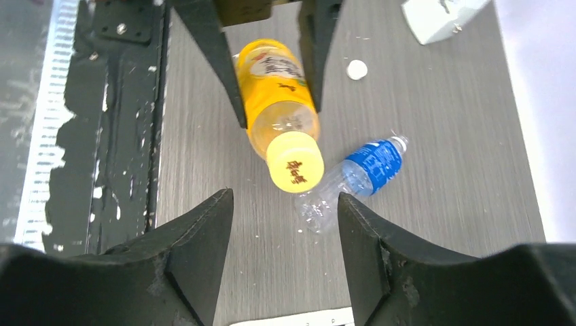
Q: Suppose someone stood far beyond both objects, looking straight back toward the camera. Which would be nearer to them, the small white cap at (356,70) or the orange juice bottle at (272,106)?
A: the small white cap
Q: Suppose the yellow cap at (295,161) were placed in the small white cap at (356,70)'s spot. Would it appear smaller in the camera image than it does now?
A: yes
